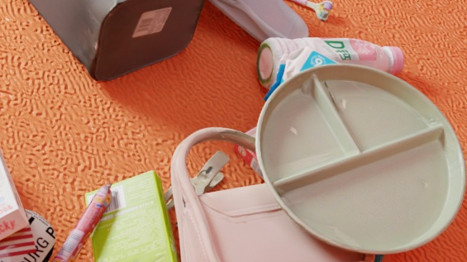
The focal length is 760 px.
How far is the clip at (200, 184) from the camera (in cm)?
87.7
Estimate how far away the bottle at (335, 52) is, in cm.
100.5
